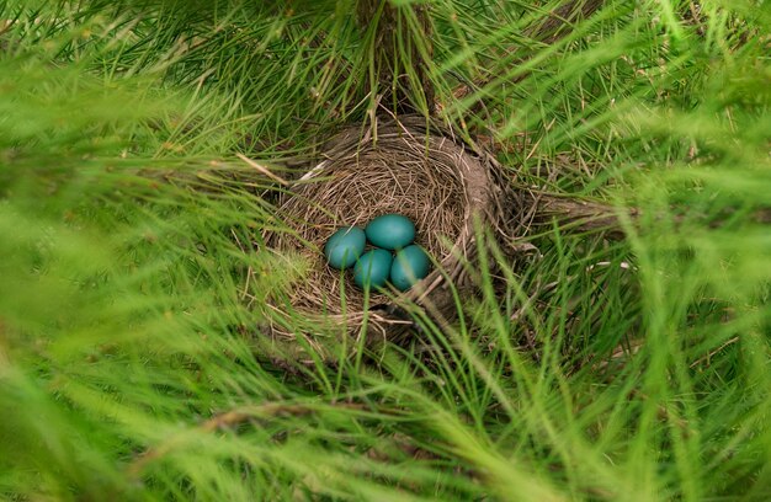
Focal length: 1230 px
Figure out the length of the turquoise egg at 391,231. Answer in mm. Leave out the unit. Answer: 28
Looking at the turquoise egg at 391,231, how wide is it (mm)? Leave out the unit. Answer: 20
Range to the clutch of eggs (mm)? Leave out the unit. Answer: 695
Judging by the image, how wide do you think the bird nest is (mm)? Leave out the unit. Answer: 147
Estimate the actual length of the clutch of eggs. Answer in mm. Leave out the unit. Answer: 59
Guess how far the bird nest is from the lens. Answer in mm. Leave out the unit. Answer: 721
